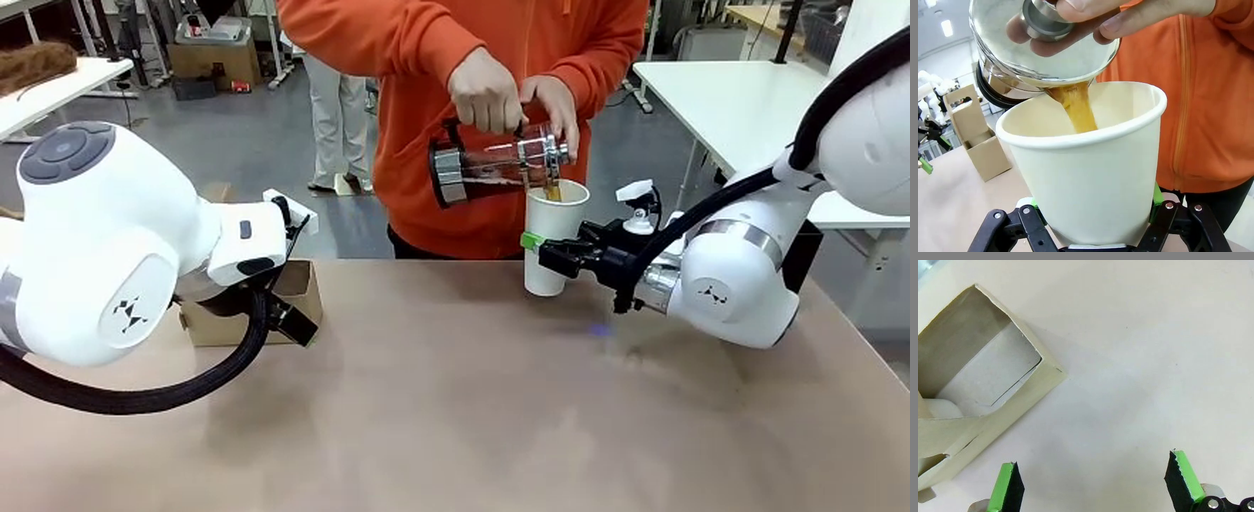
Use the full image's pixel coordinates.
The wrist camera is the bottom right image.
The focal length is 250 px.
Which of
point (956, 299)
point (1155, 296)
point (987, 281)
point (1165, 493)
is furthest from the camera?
point (987, 281)

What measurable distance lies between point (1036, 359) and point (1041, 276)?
3.77 inches

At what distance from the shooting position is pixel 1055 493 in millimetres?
233

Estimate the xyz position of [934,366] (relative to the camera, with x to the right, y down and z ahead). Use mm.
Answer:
(-145, -20, 214)

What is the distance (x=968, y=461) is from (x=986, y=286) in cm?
20.0

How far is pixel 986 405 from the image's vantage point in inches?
9.94

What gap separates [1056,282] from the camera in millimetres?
258

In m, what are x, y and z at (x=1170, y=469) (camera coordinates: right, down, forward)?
(0.046, 0.044, 0.126)

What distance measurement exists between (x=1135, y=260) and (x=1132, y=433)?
182 millimetres

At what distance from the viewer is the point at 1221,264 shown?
0.782 ft

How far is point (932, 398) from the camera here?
25.7 centimetres

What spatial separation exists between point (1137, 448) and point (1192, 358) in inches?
4.03

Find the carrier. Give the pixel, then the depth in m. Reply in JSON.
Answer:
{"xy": [961, 405], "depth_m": 0.256}

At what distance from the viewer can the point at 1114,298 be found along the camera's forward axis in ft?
0.81

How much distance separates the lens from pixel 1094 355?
244mm

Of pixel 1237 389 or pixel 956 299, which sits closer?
pixel 956 299

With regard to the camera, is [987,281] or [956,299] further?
[987,281]

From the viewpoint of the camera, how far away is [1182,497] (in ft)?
0.34
